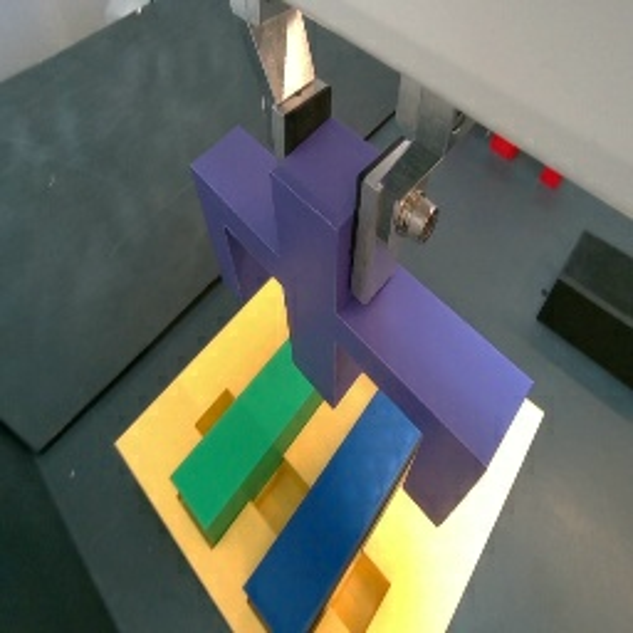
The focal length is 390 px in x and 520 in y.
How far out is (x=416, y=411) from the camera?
0.442 ft

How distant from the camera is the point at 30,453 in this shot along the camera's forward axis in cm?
34.0

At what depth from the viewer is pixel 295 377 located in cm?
28.0

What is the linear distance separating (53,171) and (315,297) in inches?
12.17

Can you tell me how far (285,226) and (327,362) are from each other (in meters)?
0.06

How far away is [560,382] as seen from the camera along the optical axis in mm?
363

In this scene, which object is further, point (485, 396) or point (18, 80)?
point (18, 80)

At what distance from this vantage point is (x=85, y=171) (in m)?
0.35

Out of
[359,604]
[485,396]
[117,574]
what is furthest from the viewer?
[117,574]

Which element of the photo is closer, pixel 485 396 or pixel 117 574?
pixel 485 396

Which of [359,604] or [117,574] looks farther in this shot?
[117,574]

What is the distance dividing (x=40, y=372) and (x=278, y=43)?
1.067 ft

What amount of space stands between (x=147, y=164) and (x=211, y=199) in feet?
0.78

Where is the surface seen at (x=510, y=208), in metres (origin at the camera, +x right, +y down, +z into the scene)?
(0.247, -0.101, 0.472)

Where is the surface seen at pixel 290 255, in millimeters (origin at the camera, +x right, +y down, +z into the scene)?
(-7, -18, 146)

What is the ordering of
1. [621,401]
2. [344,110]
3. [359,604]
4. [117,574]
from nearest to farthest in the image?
[359,604], [117,574], [621,401], [344,110]

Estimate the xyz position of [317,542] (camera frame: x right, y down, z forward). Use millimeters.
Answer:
(5, 99, 228)

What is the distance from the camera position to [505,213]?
468 millimetres

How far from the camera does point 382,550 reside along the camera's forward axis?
251 mm

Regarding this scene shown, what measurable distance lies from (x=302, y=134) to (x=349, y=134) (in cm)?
1.7

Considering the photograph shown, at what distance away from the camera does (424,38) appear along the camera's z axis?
6.6 cm

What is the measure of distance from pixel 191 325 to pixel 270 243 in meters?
0.27

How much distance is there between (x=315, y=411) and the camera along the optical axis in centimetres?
29.4
